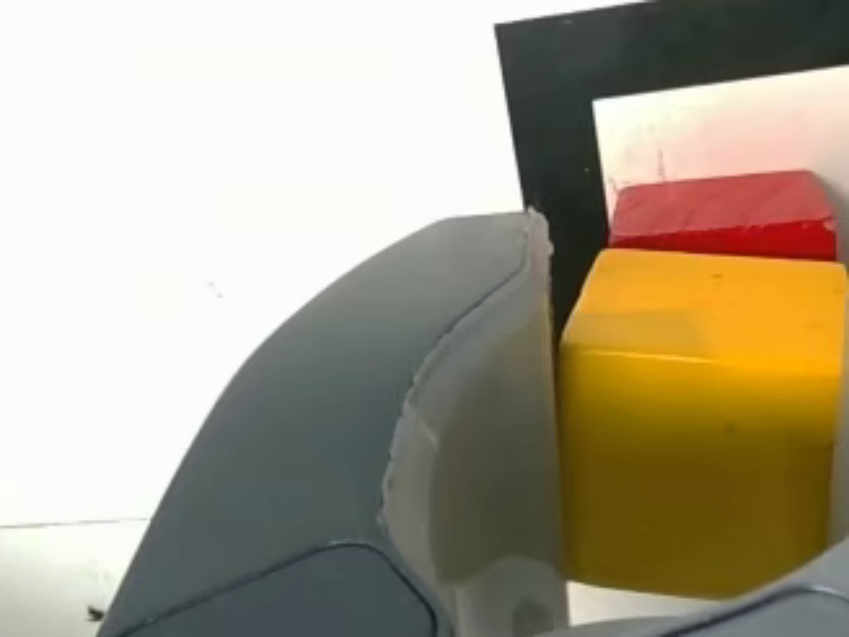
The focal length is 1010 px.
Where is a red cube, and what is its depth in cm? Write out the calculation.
Location: (741, 216)
Edge pixels: (614, 216), (832, 216)
Size in pixels = 832 - 614 = 218 px
Actual size ≈ 4.2 cm
Distance from the camera = focal length * actual size / size in pixels = 1010 * 4.2 / 218 = 19.5 cm
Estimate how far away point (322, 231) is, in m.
0.230
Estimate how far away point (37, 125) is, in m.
0.230
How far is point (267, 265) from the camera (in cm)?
23.5
